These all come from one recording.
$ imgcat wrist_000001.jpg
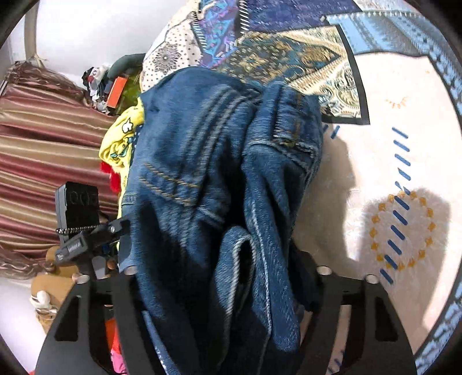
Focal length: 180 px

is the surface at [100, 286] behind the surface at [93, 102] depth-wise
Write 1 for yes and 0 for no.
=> 0
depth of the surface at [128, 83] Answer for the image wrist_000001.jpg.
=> 1141 mm.
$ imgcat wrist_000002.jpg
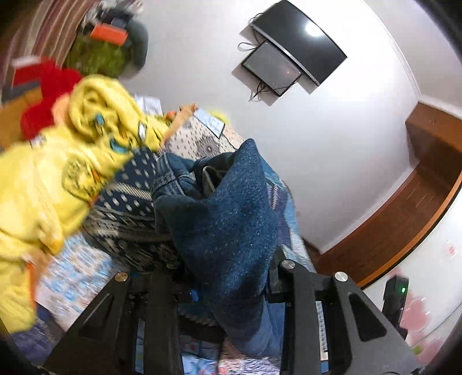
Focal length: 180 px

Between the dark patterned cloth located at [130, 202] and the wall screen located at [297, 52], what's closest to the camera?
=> The dark patterned cloth.
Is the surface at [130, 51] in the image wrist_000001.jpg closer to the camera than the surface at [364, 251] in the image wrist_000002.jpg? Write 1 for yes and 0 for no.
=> 1
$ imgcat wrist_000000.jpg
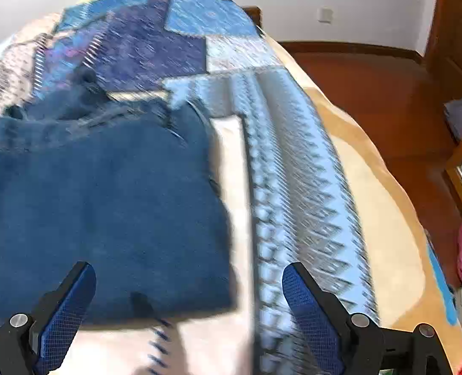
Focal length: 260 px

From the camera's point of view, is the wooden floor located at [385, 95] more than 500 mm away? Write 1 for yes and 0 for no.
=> 1
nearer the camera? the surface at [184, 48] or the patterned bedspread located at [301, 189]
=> The patterned bedspread located at [301, 189].
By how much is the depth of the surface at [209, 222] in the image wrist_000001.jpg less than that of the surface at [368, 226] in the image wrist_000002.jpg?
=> 1614 mm.
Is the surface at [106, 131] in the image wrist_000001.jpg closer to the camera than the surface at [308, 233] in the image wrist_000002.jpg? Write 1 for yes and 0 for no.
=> 1
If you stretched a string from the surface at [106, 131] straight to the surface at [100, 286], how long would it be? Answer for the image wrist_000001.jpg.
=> 1898 mm.
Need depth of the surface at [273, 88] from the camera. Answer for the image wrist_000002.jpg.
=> 1157 mm.
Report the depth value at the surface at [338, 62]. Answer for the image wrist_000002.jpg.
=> 980 mm.
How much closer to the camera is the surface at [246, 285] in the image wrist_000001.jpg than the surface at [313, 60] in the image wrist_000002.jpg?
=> 936 mm.
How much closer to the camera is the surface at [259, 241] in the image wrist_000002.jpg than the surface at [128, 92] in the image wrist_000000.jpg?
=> 277 mm.
